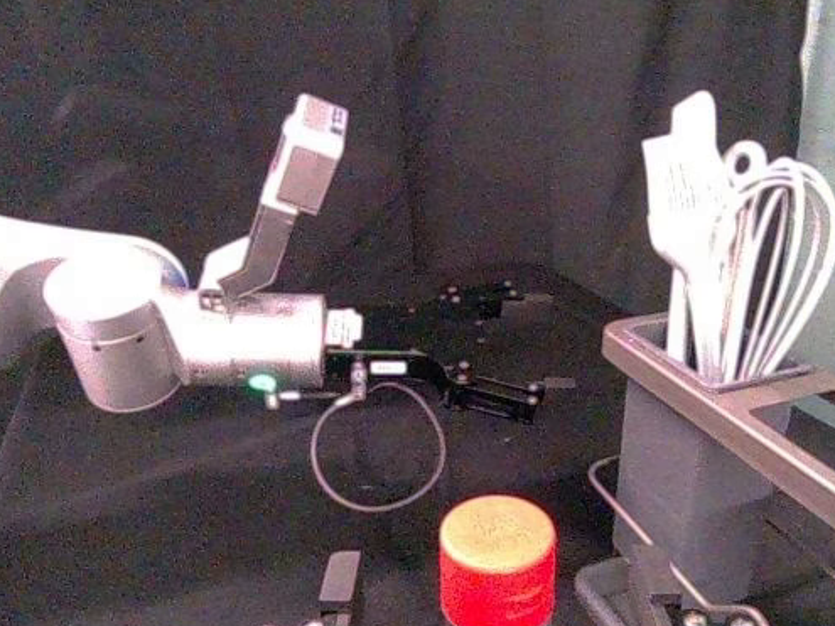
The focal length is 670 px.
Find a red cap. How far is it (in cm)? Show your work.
Position in the image: (498, 542)
Opposite edges: (441, 569), (554, 569)
Apparent size = 554 - 441 = 113 px
Physical size ≈ 2.7 cm
Depth = focal length * physical size / apparent size = 670 * 2.7 / 113 = 16.0 cm
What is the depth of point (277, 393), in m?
0.409
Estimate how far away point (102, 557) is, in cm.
40.6
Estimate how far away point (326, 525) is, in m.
0.424
